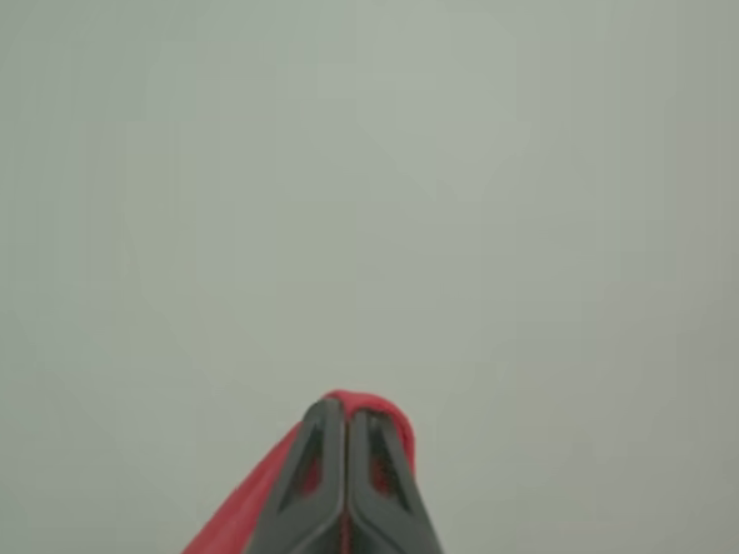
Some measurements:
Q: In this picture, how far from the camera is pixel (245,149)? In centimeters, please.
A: Roughly 52.8 centimeters
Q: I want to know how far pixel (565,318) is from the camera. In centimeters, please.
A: Roughly 54.8 centimeters
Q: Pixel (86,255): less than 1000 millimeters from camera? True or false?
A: True
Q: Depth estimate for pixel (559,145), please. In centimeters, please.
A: Roughly 54.3 centimeters
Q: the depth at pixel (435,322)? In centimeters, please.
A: Roughly 54.0 centimeters
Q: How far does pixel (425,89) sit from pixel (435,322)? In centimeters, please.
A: Roughly 19.1 centimeters
